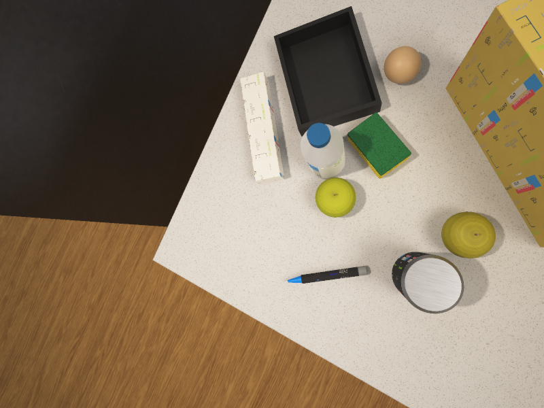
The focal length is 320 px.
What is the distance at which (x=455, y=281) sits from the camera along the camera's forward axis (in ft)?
1.322

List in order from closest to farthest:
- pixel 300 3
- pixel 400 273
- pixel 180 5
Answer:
pixel 400 273 → pixel 300 3 → pixel 180 5

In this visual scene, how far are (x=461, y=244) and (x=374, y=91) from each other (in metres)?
0.269

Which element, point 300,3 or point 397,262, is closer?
point 397,262

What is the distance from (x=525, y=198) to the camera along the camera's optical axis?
1.493ft

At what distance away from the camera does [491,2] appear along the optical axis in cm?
53.1

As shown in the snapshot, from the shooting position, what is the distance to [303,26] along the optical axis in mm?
566

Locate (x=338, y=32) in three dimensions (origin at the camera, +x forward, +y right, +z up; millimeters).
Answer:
(586, 120, 311)

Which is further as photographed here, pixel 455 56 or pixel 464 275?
pixel 455 56

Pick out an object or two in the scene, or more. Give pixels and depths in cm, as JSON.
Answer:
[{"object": "marker", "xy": [330, 275], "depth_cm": 53.2}, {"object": "bottle", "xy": [324, 150], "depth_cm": 43.6}, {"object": "sponge", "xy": [378, 145], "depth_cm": 51.8}, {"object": "can", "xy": [428, 281], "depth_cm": 41.0}]

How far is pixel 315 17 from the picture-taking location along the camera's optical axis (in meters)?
0.603

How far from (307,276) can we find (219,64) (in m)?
0.678

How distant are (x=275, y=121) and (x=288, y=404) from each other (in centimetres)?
120.4

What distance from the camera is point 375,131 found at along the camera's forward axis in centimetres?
52.1

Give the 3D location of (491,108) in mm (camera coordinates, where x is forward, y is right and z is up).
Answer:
(436, 297, 129)

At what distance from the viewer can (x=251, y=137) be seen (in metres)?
0.569

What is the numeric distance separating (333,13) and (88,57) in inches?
17.09

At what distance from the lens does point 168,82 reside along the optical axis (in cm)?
76.9
